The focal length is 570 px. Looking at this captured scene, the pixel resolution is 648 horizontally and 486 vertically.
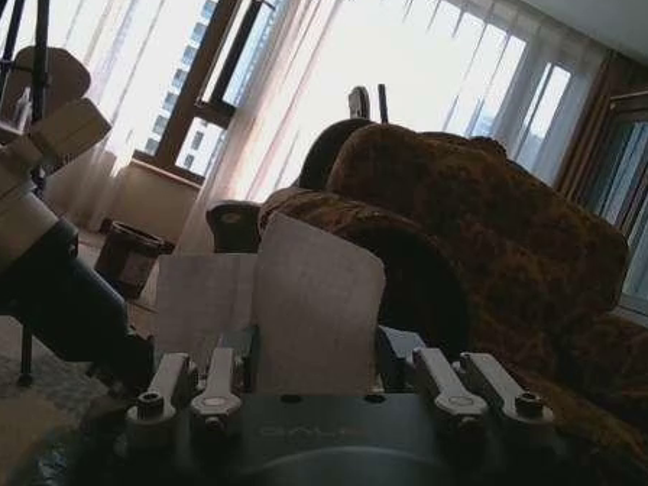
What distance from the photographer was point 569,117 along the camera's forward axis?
12.629 feet

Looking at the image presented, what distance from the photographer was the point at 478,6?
3.638 m

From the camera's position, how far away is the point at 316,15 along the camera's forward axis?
11.173 feet

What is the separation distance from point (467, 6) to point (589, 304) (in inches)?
99.76

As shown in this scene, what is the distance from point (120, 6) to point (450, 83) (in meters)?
2.102

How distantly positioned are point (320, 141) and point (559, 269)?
0.807 meters

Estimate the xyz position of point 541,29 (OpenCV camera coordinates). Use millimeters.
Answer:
(1447, -1426, 3778)

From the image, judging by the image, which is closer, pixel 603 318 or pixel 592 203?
pixel 603 318

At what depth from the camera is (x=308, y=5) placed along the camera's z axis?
133.36 inches

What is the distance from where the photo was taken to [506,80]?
3.758 m

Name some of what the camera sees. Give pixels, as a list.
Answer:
- paper (298,298)

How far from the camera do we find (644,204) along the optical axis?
320.8cm

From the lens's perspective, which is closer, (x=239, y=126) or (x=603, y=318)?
(x=603, y=318)

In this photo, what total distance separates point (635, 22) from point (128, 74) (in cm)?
298.2

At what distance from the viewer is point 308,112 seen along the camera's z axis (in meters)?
3.465

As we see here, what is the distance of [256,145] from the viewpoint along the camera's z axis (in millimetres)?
3413

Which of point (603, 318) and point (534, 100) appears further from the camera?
point (534, 100)

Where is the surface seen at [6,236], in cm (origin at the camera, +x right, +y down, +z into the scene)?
(-16.4, -0.3, 28.2)
